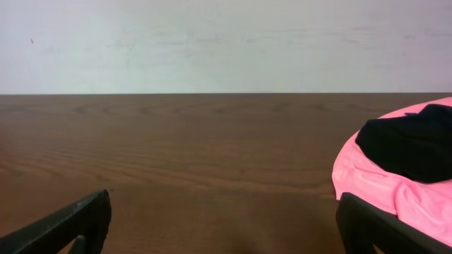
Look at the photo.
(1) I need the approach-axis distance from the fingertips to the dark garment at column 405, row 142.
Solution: ~24.4 centimetres
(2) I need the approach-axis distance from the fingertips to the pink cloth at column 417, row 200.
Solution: ~15.0 centimetres
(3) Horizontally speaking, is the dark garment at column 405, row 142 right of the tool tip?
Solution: Yep
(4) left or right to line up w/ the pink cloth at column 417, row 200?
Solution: Right
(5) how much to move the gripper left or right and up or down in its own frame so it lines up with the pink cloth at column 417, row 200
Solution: Right: 24.1 centimetres; down: 13.2 centimetres
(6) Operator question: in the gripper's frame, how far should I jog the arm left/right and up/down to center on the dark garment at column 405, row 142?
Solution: Right: 28.4 centimetres; down: 10.0 centimetres
